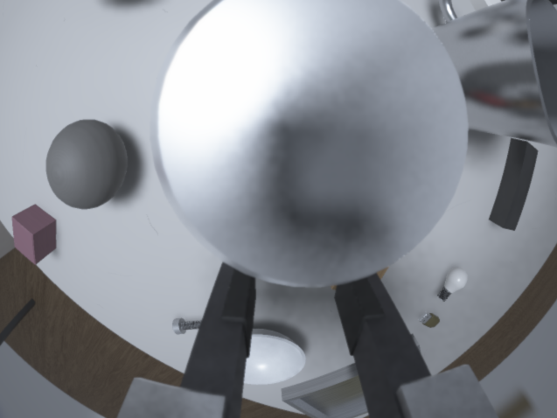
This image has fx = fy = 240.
camera-to-bowl near 272,358 distance (centimetres) = 21.4
closer to camera (the mug near 496,75 vs the bulb near 453,282) = mug
straight-line distance the plug near 429,319 to the can near 309,135 (centimetres) = 27.0
range the block near 34,233 to the bowl near 272,358 (centimetres) = 25.3
closer: the block near 34,233 or the ball near 87,163 = ball
